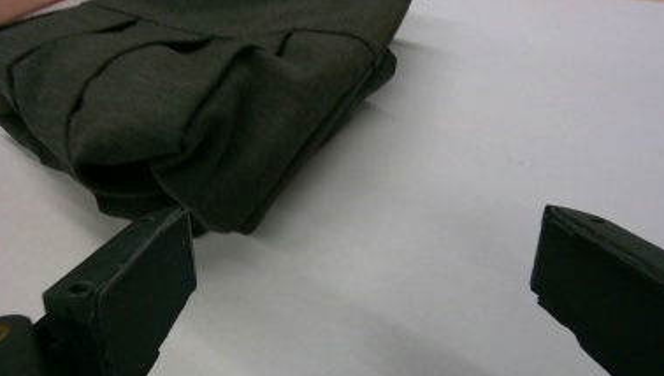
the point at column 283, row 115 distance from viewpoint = 15.4cm
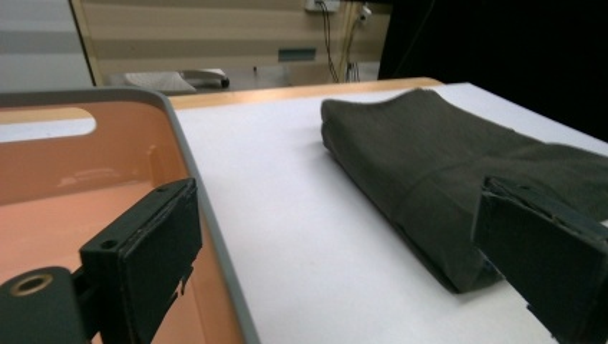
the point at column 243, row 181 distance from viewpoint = 30.6cm
